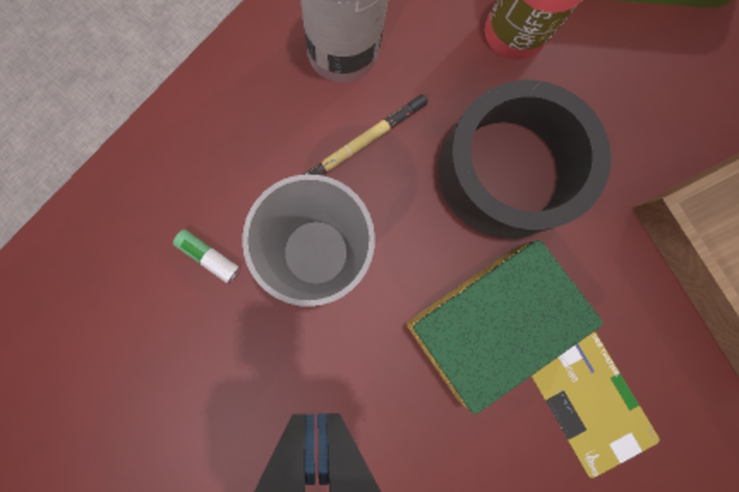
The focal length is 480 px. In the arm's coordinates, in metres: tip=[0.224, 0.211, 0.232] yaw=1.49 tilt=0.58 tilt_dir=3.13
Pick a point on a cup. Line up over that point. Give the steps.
Cup: pixel (309, 240)
Where the gripper would land: (331, 336)
Error right in the image ~ -0.014 m
Error up in the image ~ 0.069 m
Image right, in the arm's axes = (cos(yaw), sin(yaw)) = (cos(1.49), sin(1.49)) = (0.081, 0.997)
Image up, in the arm's axes = (-sin(yaw), cos(yaw)) = (-0.997, 0.081)
Move = error right * image right + error up * image up = -0.014 * (0.081, 0.997) + 0.069 * (-0.997, 0.081) = (-0.070, -0.008) m
Target = tip + move = (0.224, 0.211) + (-0.070, -0.008) = (0.154, 0.203) m
Length of the move = sqrt((-0.070)**2 + (-0.008)**2) = 0.070 m
Lined up before the move (within 0.02 m)? 0.070 >= 0.02, so no
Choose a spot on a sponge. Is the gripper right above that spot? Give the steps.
Sponge: pixel (504, 324)
Where the gripper would land: (331, 336)
Error right in the image ~ 0.111 m
Error up in the image ~ 0.009 m
Image right, in the arm's axes = (cos(yaw), sin(yaw)) = (cos(1.49), sin(1.49)) = (0.081, 0.997)
Image up, in the arm's axes = (-sin(yaw), cos(yaw)) = (-0.997, 0.081)
Move = error right * image right + error up * image up = 0.111 * (0.081, 0.997) + 0.009 * (-0.997, 0.081) = (0.000, 0.111) m
Target = tip + move = (0.224, 0.211) + (0.000, 0.111) = (0.224, 0.322) m
Length of the move = sqrt(0.000**2 + 0.111**2) = 0.111 m
Lined up (within 0.02 m)? 0.111 >= 0.02, so no
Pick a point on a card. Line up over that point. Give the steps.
Card: pixel (595, 407)
Where the gripper would land: (331, 336)
Error right in the image ~ 0.180 m
Error up in the image ~ -0.049 m
Image right, in the arm's axes = (cos(yaw), sin(yaw)) = (cos(1.49), sin(1.49)) = (0.081, 0.997)
Image up, in the arm's axes = (-sin(yaw), cos(yaw)) = (-0.997, 0.081)
Move = error right * image right + error up * image up = 0.180 * (0.081, 0.997) + (-0.049) * (-0.997, 0.081) = (0.063, 0.175) m
Target = tip + move = (0.224, 0.211) + (0.063, 0.175) = (0.287, 0.386) m
Length of the move = sqrt(0.063**2 + 0.175**2) = 0.186 m
Lined up before the move (within 0.02 m)? 0.186 >= 0.02, so no
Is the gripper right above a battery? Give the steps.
Battery: pixel (206, 256)
Where the gripper would land: (331, 336)
Error right in the image ~ -0.087 m
Error up in the image ~ 0.058 m
Image right, in the arm's axes = (cos(yaw), sin(yaw)) = (cos(1.49), sin(1.49)) = (0.081, 0.997)
Image up, in the arm's axes = (-sin(yaw), cos(yaw)) = (-0.997, 0.081)
Move = error right * image right + error up * image up = -0.087 * (0.081, 0.997) + 0.058 * (-0.997, 0.081) = (-0.065, -0.082) m
Target = tip + move = (0.224, 0.211) + (-0.065, -0.082) = (0.159, 0.129) m
Length of the move = sqrt((-0.065)**2 + (-0.082)**2) = 0.105 m
Lined up (within 0.02 m)? 0.105 >= 0.02, so no
